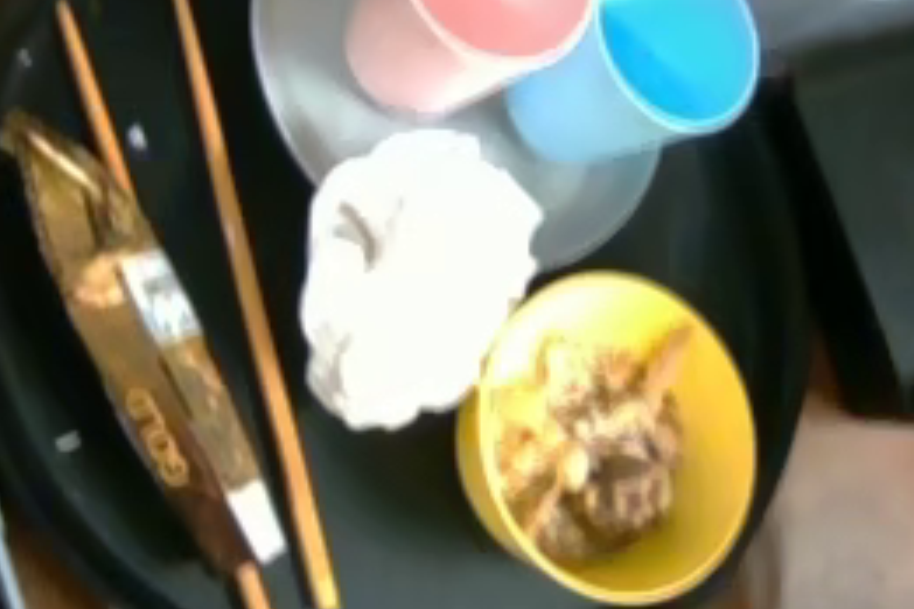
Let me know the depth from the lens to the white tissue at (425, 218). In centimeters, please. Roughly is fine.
40 centimeters
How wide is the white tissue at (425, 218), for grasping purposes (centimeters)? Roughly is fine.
8 centimeters
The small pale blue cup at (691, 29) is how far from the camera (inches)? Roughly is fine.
18 inches
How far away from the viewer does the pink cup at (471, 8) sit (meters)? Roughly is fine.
0.41 meters
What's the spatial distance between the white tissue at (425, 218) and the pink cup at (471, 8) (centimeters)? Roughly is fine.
8 centimeters
